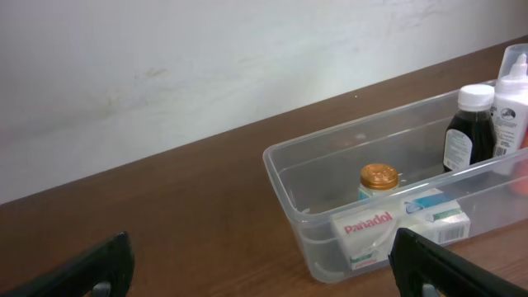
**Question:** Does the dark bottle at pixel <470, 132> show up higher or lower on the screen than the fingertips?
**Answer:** higher

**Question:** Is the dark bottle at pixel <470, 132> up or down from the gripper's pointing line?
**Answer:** down

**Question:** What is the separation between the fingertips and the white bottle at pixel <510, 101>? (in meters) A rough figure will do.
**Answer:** 0.33

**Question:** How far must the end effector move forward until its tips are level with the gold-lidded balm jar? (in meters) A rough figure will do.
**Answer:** 0.17

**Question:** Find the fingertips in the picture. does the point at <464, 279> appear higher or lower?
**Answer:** lower

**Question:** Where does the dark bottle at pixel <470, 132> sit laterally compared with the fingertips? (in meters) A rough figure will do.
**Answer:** right by 0.23

